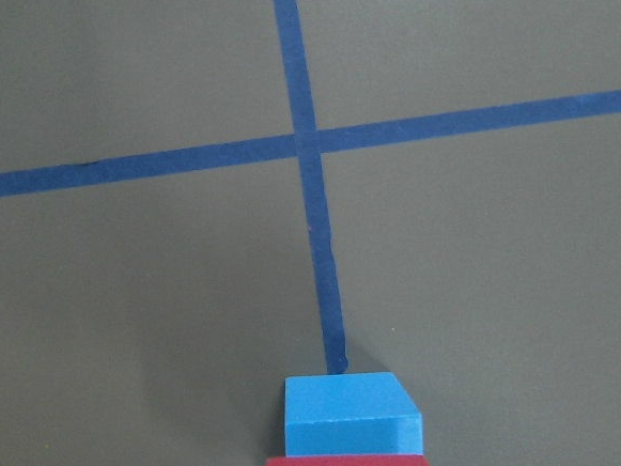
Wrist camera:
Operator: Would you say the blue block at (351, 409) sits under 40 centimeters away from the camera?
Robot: Yes.
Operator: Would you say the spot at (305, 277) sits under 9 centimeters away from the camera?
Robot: No.
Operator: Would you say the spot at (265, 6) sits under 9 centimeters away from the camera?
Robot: No.
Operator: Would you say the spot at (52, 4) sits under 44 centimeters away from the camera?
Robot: Yes.
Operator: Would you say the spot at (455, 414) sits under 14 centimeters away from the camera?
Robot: No.
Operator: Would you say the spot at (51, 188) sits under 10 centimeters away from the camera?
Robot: No.
